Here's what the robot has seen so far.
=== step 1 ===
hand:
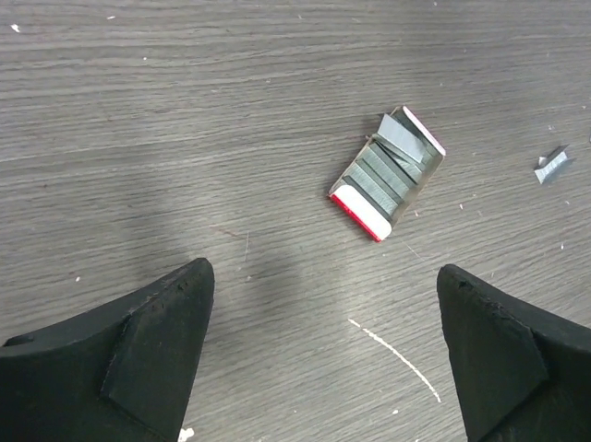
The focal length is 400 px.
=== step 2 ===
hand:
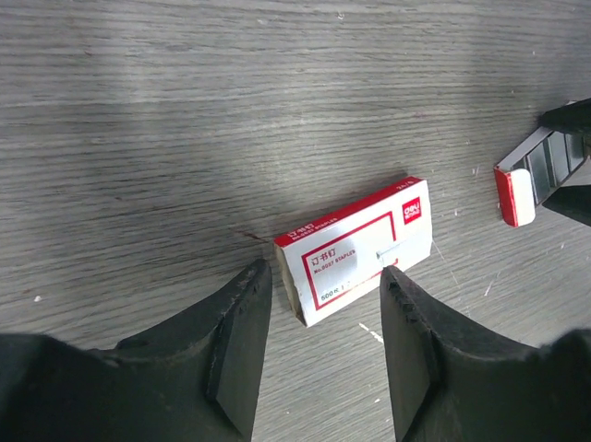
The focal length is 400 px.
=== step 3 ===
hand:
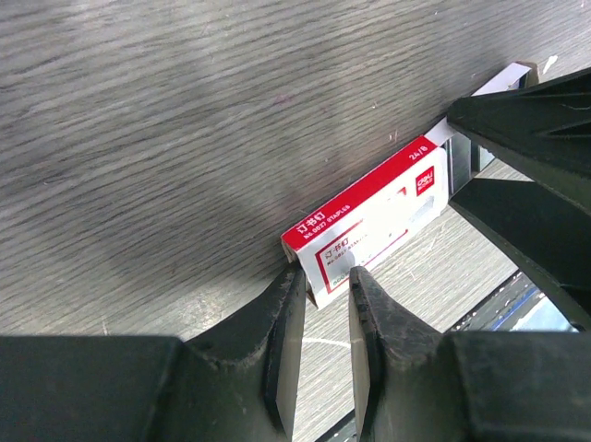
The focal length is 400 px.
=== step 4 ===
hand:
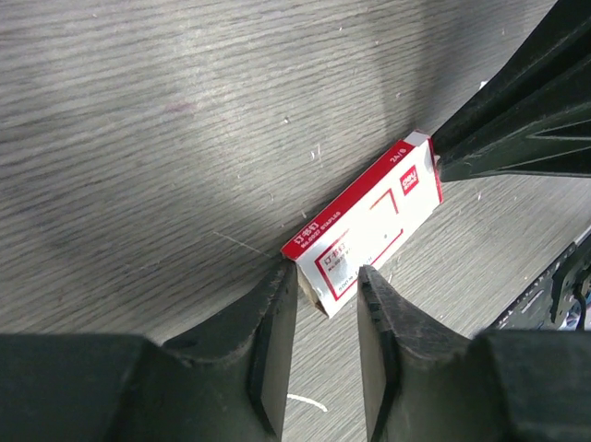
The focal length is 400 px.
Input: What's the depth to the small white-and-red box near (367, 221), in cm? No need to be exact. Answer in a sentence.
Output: Along the camera's viewing axis, the small white-and-red box near (367, 221) is 15 centimeters out.
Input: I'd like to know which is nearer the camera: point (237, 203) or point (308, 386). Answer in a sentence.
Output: Looking at point (237, 203) and point (308, 386), what sits nearer the lens is point (237, 203).
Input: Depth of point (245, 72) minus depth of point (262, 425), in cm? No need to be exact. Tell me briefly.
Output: The extra depth of point (245, 72) over point (262, 425) is 3 centimeters.
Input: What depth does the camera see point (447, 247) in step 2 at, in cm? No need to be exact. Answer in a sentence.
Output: The z-distance from the camera to point (447, 247) in step 2 is 20 centimeters.
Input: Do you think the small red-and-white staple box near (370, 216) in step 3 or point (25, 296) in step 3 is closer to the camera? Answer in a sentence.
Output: Of the two, the small red-and-white staple box near (370, 216) in step 3 and point (25, 296) in step 3, the one nearest the camera is point (25, 296) in step 3.
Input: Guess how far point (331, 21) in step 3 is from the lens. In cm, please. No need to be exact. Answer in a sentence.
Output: The estimated depth of point (331, 21) in step 3 from the camera is 11 centimeters.
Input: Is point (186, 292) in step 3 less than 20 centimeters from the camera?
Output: yes
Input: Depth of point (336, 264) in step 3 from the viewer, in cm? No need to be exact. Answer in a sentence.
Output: The z-distance from the camera to point (336, 264) in step 3 is 14 centimeters.
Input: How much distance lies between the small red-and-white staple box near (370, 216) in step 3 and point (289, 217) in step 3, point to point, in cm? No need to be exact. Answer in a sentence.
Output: A straight line from the small red-and-white staple box near (370, 216) in step 3 to point (289, 217) in step 3 would be 3 centimeters long.
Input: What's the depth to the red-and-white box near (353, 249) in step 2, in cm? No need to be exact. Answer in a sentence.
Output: Looking through the camera, the red-and-white box near (353, 249) in step 2 is about 15 centimeters away.
